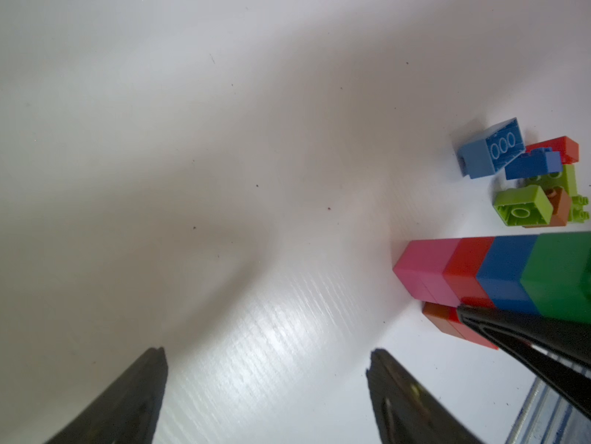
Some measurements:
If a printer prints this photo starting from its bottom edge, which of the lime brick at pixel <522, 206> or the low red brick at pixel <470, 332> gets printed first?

The low red brick.

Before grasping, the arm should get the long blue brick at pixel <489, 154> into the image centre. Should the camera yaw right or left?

Right.

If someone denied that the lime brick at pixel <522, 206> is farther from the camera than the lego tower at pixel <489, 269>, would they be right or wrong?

Wrong.

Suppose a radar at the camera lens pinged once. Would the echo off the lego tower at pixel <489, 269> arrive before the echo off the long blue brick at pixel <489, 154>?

Yes.

